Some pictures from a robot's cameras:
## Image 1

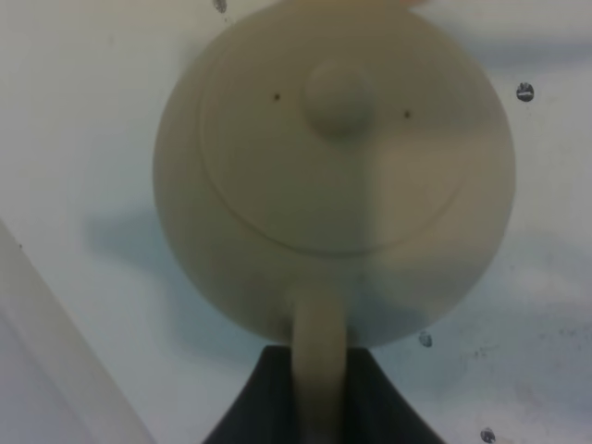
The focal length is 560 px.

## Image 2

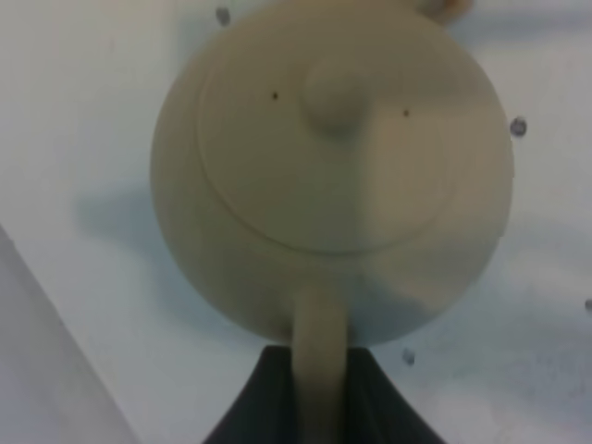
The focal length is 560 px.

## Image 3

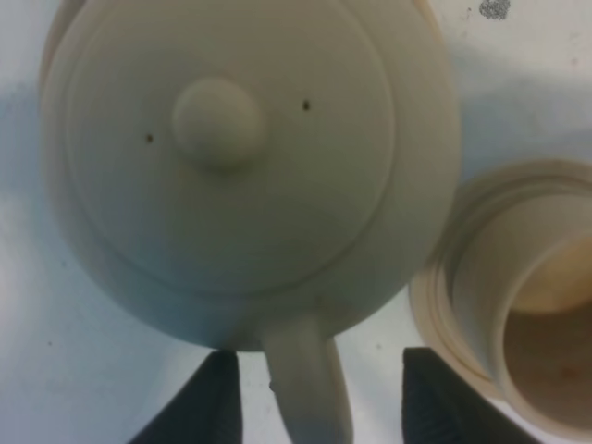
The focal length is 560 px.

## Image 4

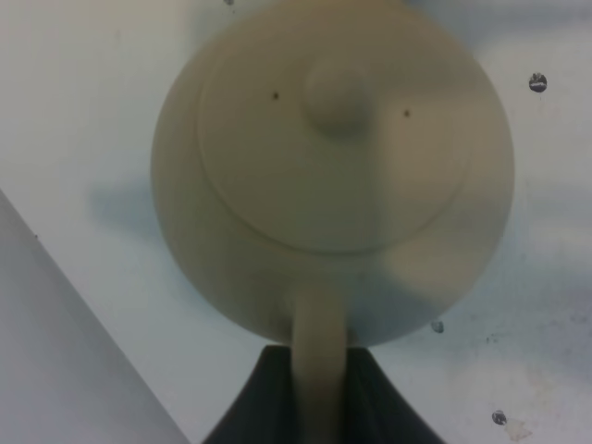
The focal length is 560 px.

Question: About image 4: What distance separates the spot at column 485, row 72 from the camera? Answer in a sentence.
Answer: Along the camera's viewing axis, the spot at column 485, row 72 is 19.7 centimetres out.

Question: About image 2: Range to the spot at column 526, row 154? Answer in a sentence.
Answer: Measured from the camera, the spot at column 526, row 154 is 20.5 centimetres away.

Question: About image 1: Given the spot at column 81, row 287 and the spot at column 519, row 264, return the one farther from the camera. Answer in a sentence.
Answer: From the camera's viewpoint, the farther of the spot at column 81, row 287 and the spot at column 519, row 264 is the spot at column 81, row 287.

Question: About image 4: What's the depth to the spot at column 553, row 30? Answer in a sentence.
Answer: The picture puts the spot at column 553, row 30 at a depth of 18.4 centimetres.

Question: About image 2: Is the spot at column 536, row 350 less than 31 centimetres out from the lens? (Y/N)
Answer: Y

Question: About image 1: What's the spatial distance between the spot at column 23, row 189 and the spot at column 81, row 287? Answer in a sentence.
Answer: The distance from the spot at column 23, row 189 to the spot at column 81, row 287 is 6.0 centimetres.

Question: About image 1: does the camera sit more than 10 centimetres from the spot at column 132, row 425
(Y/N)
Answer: Y

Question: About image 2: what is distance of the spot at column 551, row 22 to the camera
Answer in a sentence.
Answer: Judging by eye, the spot at column 551, row 22 is 18.5 centimetres from the camera.

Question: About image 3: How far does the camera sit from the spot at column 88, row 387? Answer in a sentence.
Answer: The distance between the camera and the spot at column 88, row 387 comes out to 16.3 centimetres.

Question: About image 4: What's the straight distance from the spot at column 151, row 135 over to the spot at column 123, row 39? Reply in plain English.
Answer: Straight-line distance, the spot at column 151, row 135 to the spot at column 123, row 39: 4.4 centimetres.

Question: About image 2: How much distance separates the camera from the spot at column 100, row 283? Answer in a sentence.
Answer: The camera is separated from the spot at column 100, row 283 by 30.4 centimetres.

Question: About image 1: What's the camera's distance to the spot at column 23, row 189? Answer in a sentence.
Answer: Seen from the camera, the spot at column 23, row 189 lies at a depth of 29.7 centimetres.

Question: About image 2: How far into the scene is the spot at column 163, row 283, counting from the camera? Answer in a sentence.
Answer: Looking through the camera, the spot at column 163, row 283 is about 29.2 centimetres away.

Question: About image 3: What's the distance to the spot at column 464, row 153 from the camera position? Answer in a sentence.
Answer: From where the picture was taken, the spot at column 464, row 153 is about 15.6 centimetres away.

